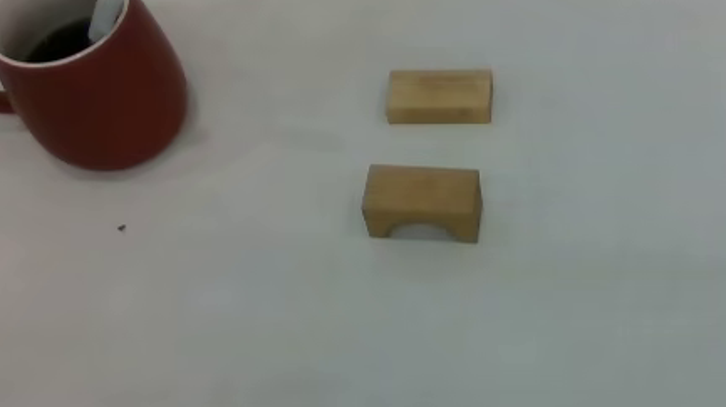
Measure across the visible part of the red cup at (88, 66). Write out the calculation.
Real size ≈ 9.1 cm
Opposite edges: (24, 123), (149, 14)
Apparent size = sqrt((149 - 24)^2 + (123 - 14)^2) = 166 px
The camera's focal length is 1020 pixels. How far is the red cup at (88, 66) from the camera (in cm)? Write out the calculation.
Distance = focal length * real size / apparent size = 1020 * 9.1 / 166 = 55.9 cm
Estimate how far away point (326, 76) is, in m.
0.621
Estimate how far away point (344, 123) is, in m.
0.603
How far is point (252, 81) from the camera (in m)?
0.623
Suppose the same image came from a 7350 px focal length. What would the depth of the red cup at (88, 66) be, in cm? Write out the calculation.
Distance = focal length * real size / apparent size = 7350 * 9.1 / 166 = 402.9 cm
